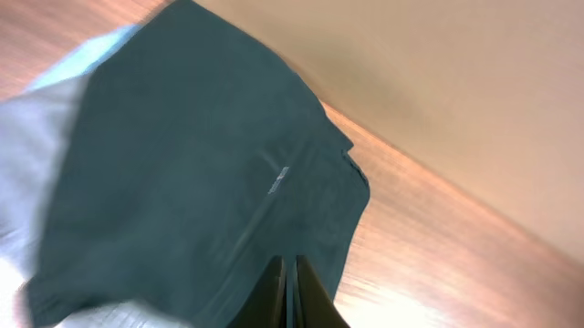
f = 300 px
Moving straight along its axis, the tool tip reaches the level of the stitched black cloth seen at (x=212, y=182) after 12.8 cm.
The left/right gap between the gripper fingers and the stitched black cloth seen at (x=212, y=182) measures 6.1 cm left.
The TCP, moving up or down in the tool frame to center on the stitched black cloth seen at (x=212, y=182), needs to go 4.1 cm down.
